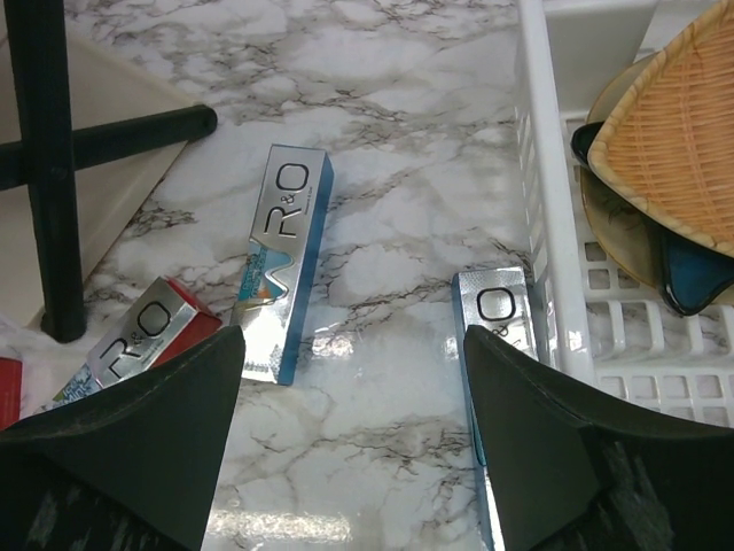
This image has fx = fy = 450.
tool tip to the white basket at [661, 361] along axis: 7.9cm.
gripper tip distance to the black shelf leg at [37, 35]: 25.3cm.
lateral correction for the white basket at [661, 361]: Right.
